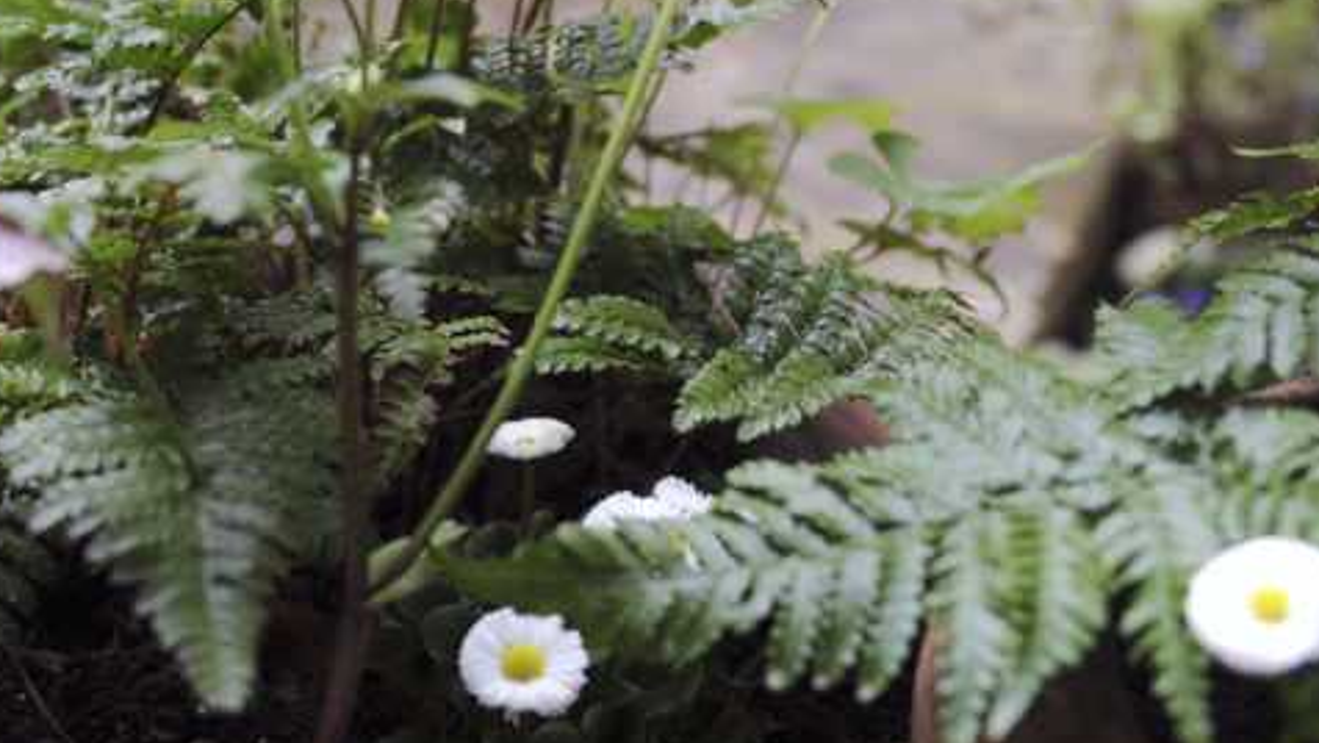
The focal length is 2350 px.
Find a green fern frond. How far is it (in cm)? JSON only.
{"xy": [187, 508], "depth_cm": 63.3}
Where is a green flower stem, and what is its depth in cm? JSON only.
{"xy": [558, 289], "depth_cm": 65.6}
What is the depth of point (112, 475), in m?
0.637
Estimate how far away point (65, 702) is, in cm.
82.9
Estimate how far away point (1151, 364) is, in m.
0.656
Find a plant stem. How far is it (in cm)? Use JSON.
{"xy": [350, 569], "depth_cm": 69.3}
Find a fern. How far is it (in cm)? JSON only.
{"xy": [979, 539], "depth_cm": 61.5}
